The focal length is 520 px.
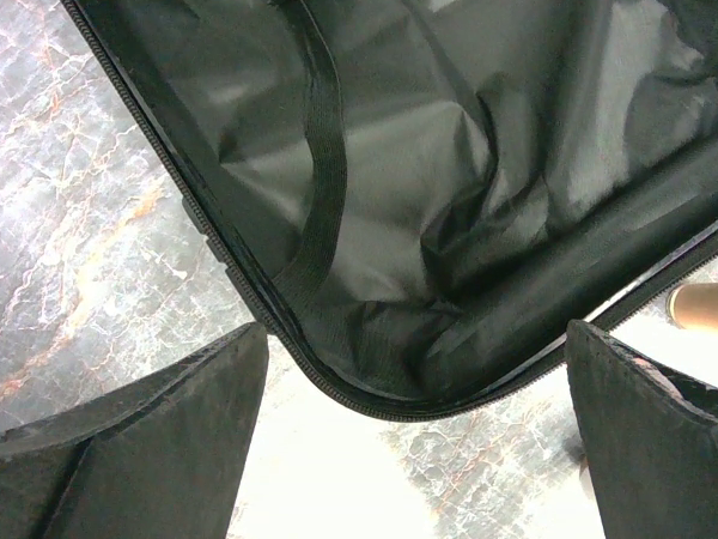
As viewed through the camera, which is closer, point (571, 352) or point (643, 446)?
point (643, 446)

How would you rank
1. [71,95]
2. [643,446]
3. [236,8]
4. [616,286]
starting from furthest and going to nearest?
[71,95] > [236,8] > [616,286] > [643,446]

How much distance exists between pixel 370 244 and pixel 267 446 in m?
0.141

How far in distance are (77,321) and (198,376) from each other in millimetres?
275

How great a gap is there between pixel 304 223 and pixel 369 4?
0.133 meters

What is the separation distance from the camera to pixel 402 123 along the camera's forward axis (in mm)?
296

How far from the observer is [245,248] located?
233 millimetres

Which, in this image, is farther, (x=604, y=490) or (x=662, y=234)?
(x=662, y=234)

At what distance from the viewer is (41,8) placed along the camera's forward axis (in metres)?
0.354

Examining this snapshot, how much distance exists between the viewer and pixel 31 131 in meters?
0.351

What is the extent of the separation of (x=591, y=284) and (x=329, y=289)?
0.428 ft

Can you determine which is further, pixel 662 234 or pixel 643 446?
pixel 662 234

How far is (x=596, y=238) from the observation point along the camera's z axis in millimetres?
240

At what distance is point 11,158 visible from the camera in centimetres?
35.1

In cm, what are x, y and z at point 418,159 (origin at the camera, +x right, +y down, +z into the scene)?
(3.5, -6.4, 29.9)

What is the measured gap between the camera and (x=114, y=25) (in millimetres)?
248

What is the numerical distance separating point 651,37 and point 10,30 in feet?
1.300

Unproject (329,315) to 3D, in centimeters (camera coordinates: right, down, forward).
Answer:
(-1.3, 2.2, 25.3)

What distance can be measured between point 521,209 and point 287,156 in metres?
0.135

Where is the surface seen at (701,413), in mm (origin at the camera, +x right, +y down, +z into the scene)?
(54, 23, 75)

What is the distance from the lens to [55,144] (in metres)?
0.349

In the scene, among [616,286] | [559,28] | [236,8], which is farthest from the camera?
[236,8]

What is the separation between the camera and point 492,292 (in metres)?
0.260
